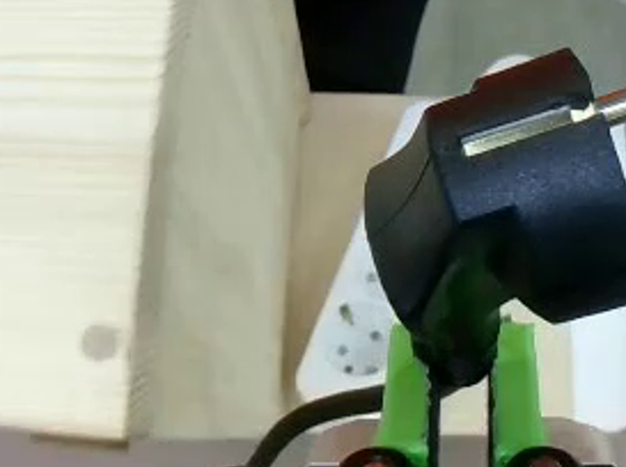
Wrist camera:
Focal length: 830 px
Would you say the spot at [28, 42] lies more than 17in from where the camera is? no
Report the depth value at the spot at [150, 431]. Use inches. about 7.1in
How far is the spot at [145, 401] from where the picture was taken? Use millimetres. about 178mm
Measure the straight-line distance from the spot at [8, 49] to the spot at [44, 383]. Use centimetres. about 7.9cm
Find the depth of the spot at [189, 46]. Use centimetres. about 20.1cm
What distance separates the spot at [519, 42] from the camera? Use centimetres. about 151.1cm
